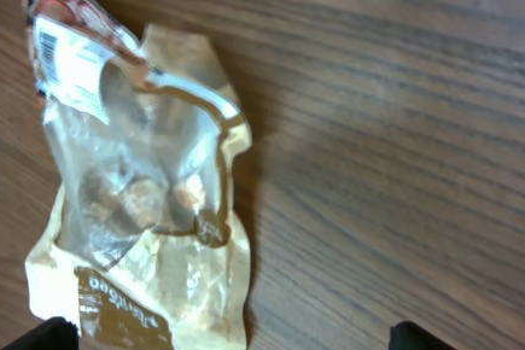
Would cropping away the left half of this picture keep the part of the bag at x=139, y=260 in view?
no
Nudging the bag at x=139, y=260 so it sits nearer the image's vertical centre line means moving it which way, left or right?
right
